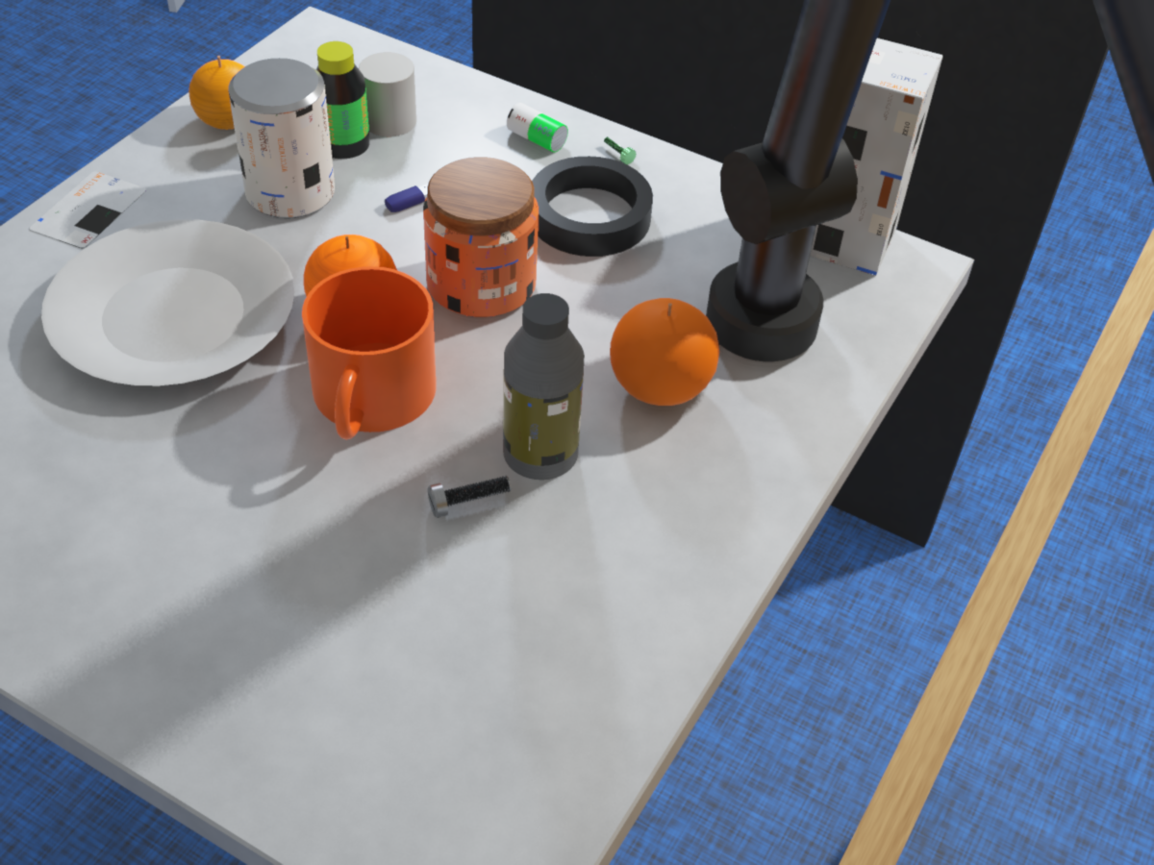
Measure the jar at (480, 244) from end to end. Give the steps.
Real size: about 12.0 cm
Opposite edges: (480, 157), (480, 316)
Size in pixels = 316 - 157 = 159 px
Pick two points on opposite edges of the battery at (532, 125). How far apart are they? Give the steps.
Real size: about 5.6 cm
Opposite edges: (508, 113), (564, 141)
Size in pixels = sqrt((564 - 508)^2 + (141 - 113)^2) = 63 px
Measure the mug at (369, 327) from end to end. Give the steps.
Real size: about 11.9 cm
Opposite edges: (361, 268), (383, 430)
Size in pixels = sqrt((383 - 361)^2 + (430 - 268)^2) = 163 px
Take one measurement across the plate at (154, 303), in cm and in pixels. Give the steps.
Real size: about 18.5 cm
Opposite edges: (41, 316), (293, 288)
Size in pixels = sqrt((293 - 41)^2 + (316 - 288)^2) = 254 px
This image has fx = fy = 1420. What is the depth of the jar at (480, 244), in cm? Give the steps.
Distance from the camera = focal length * real size / size in pixels = 1420 * 12.0 / 159 = 107.2 cm
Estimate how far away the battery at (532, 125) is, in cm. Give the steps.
Distance from the camera = focal length * real size / size in pixels = 1420 * 5.6 / 63 = 126.2 cm
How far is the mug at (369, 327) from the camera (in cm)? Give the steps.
Distance from the camera = focal length * real size / size in pixels = 1420 * 11.9 / 163 = 103.7 cm
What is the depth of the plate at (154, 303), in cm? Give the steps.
Distance from the camera = focal length * real size / size in pixels = 1420 * 18.5 / 254 = 103.4 cm
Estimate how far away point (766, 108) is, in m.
1.556
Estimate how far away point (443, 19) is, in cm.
268.7
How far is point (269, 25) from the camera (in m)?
2.648
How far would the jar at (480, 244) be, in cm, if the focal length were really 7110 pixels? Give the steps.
Distance from the camera = focal length * real size / size in pixels = 7110 * 12.0 / 159 = 536.6 cm
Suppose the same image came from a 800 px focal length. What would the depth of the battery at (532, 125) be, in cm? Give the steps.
Distance from the camera = focal length * real size / size in pixels = 800 * 5.6 / 63 = 71.1 cm
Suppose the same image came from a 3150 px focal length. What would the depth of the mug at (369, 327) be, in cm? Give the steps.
Distance from the camera = focal length * real size / size in pixels = 3150 * 11.9 / 163 = 230.0 cm
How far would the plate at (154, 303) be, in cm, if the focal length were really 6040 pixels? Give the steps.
Distance from the camera = focal length * real size / size in pixels = 6040 * 18.5 / 254 = 439.9 cm
